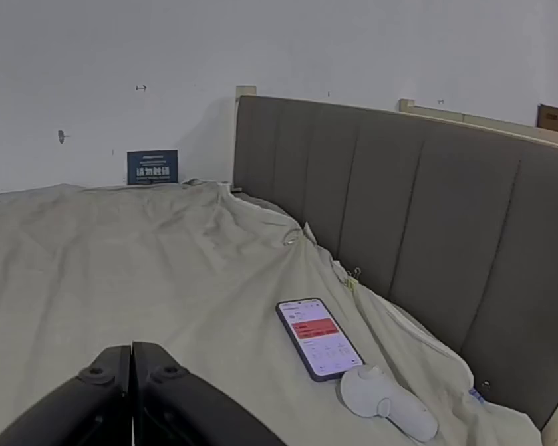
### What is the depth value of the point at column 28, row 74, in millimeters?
Approx. 925 millimeters.

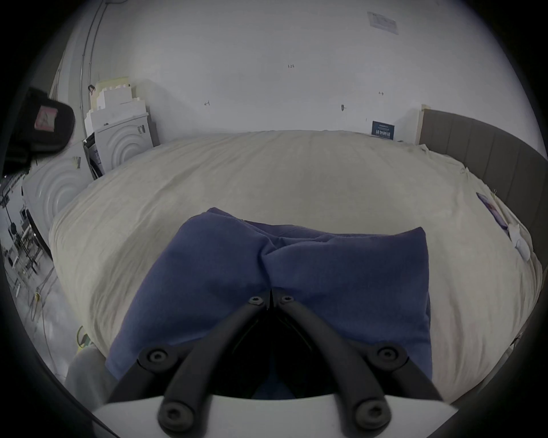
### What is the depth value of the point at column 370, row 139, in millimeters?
Approx. 688 millimeters.

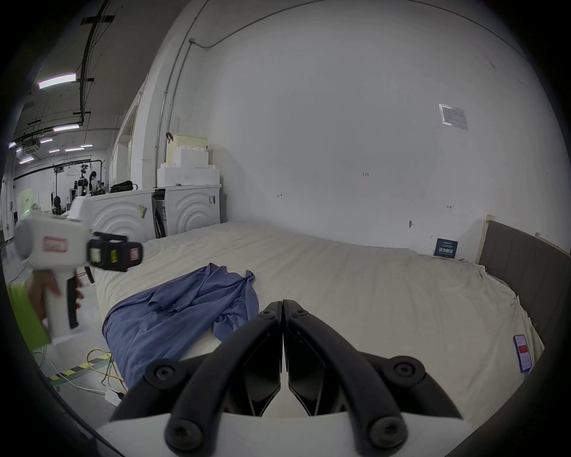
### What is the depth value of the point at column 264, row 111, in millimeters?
Approx. 1231 millimeters.

